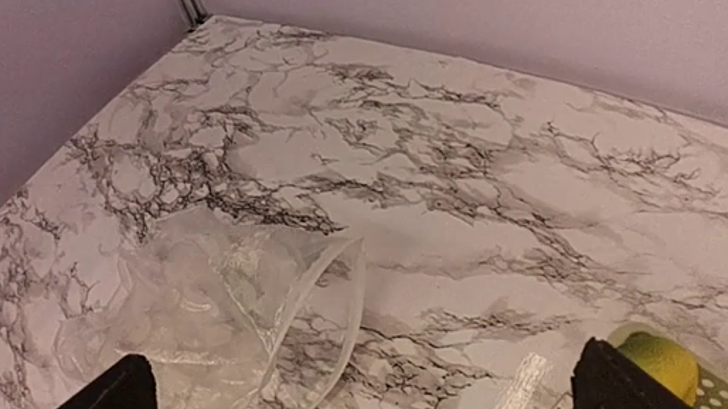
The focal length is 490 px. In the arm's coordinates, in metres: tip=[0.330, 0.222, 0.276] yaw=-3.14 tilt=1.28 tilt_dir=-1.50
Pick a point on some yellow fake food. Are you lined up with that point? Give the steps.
Yellow fake food: pixel (666, 361)
Going straight down, the gripper lands: below the image
Offset right in the image ≈ 0.132 m
Offset up in the image ≈ 0.036 m
Image right, in the arm's axes = (cos(yaw), sin(yaw)) = (cos(-3.14), sin(-3.14)) = (-1.000, -0.002)
Image up, in the arm's axes = (-sin(yaw), cos(yaw)) = (0.002, -1.000)
Move = offset right × image right + offset up × image up = 0.132 × (-1.000, -0.002) + 0.036 × (0.002, -1.000) = (-0.132, -0.036) m
Goal = tip + move = (0.330, 0.222) + (-0.132, -0.036) = (0.198, 0.186) m
Length of the move = √((-0.132)² + (-0.036)²) = 0.137 m
Lined up (within 0.02 m)? 0.137 ≥ 0.02, so no
